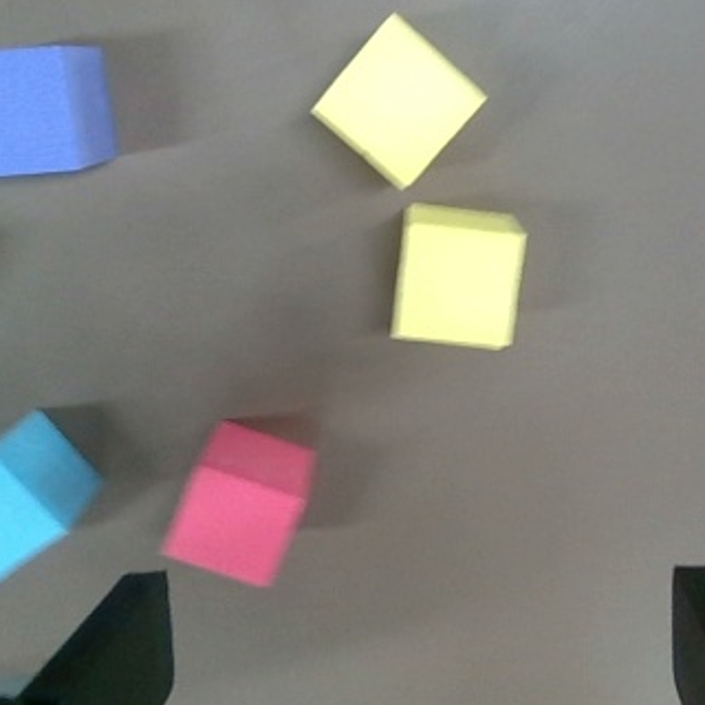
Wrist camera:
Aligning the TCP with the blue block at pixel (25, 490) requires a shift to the left.
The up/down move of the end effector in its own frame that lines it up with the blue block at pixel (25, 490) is 90 mm down.
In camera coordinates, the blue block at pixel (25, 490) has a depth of 455 mm.
